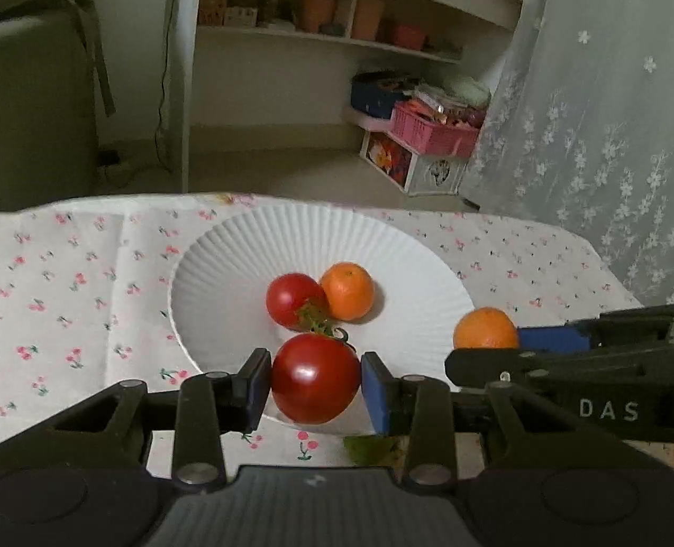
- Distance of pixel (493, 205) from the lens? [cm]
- 110.3 centimeters
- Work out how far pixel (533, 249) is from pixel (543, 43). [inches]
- 29.3 inches
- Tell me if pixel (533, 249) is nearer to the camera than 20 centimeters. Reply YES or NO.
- NO
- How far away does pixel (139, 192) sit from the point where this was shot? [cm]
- 97.3 centimeters
